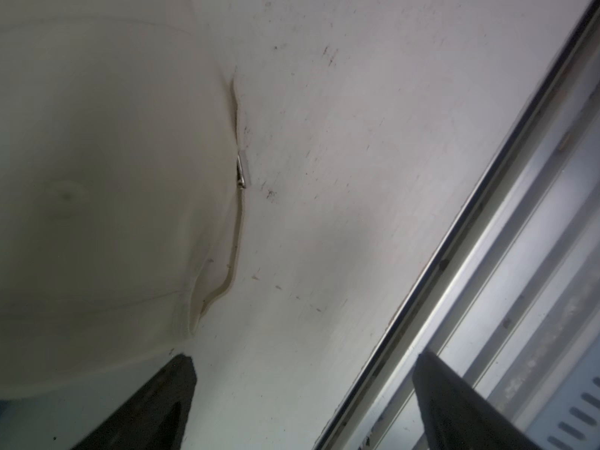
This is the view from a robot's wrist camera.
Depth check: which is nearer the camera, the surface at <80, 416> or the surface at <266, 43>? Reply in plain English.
The surface at <266, 43> is in front.
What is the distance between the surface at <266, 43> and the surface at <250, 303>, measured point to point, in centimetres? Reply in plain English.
It's about 15.0 centimetres.
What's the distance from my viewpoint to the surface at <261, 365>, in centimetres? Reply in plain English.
That's 17.3 centimetres.
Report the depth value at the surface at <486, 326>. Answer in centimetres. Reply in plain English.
Maybe 15.5 centimetres.
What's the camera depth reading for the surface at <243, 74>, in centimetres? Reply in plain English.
Maybe 15.1 centimetres.
